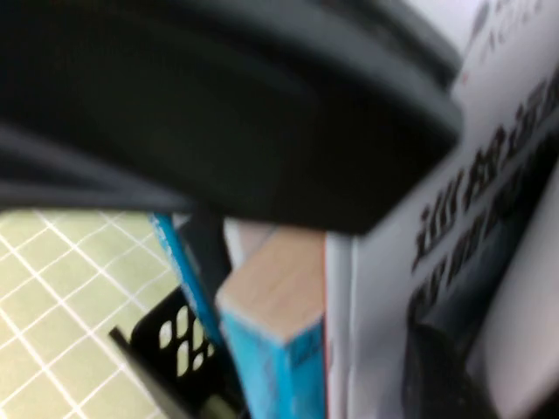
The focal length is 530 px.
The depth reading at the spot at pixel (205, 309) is 11.5 in.
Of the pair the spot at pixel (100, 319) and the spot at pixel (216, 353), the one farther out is the spot at pixel (100, 319).
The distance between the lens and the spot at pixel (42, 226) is 19.7 in.
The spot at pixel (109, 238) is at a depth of 18.7 in.
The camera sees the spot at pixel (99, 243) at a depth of 18.6 in.
